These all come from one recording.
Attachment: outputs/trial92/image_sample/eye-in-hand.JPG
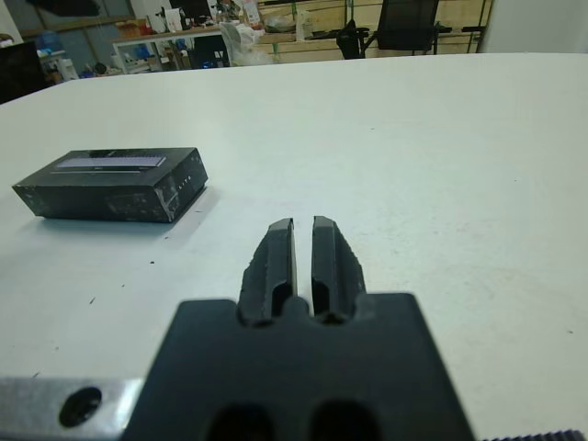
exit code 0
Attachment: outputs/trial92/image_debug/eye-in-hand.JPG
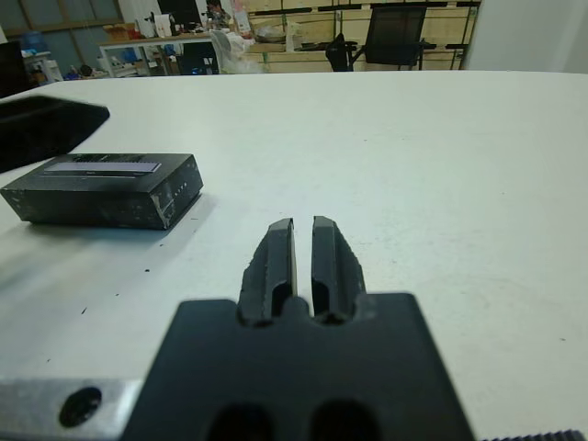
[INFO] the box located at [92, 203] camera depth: 167 mm
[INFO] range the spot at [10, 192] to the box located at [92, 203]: 61 mm
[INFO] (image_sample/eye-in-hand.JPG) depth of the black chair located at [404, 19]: 2023 mm
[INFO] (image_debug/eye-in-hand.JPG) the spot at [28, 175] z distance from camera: 184 mm
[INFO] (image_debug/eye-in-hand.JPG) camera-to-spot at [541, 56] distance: 1745 mm
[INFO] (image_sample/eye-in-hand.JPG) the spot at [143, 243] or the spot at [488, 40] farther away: The spot at [488, 40]
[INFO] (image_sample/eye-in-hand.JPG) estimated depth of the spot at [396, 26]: 2066 mm
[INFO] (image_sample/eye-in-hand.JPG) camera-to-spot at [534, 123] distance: 249 mm
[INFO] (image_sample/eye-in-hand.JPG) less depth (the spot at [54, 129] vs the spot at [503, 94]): The spot at [503, 94]
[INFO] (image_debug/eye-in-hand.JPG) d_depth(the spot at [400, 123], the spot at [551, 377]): 218 mm
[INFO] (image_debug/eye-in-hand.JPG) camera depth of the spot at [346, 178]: 216 mm
